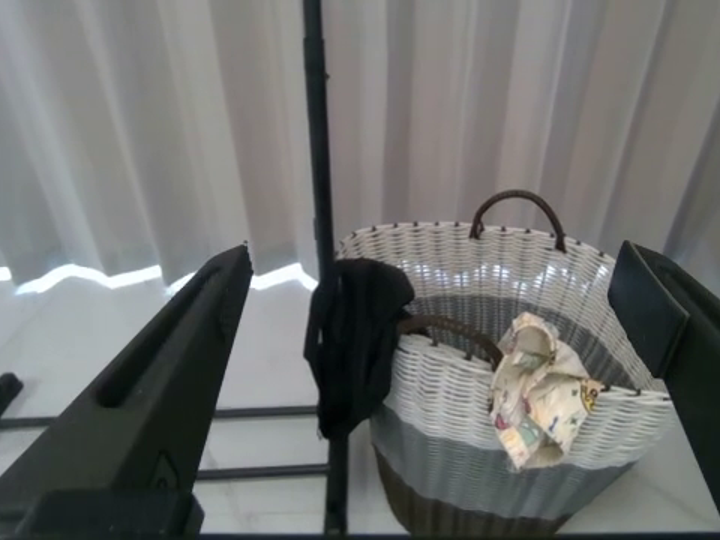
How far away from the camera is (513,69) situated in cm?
112.6

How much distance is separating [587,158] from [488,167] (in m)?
0.261

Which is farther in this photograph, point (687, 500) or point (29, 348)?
point (29, 348)

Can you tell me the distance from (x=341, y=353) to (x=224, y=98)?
82.4 cm

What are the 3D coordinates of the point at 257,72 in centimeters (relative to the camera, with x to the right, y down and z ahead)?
(-24.0, -46.1, 114.9)

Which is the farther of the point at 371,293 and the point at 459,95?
the point at 459,95

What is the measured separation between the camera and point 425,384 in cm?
58.0

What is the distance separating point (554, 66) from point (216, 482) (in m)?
1.149

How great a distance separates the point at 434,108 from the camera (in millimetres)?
1176

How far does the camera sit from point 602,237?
1.353 m

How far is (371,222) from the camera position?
4.343 feet

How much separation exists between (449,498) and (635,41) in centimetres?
107.2

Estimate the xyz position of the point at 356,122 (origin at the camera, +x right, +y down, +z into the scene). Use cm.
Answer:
(-1.0, -36.4, 119.7)

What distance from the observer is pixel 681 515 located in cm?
83.3

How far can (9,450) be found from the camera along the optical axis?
0.970 metres

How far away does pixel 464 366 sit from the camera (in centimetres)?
54.2

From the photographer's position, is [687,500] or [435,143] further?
[435,143]

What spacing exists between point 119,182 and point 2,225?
34.7cm

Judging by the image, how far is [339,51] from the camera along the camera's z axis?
1109 mm

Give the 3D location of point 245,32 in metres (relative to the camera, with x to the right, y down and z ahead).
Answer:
(-0.257, -0.532, 1.099)

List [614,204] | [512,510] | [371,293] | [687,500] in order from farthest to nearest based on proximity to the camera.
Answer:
1. [614,204]
2. [687,500]
3. [512,510]
4. [371,293]

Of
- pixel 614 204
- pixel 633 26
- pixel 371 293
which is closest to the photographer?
pixel 371 293

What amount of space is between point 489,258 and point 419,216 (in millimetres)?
545
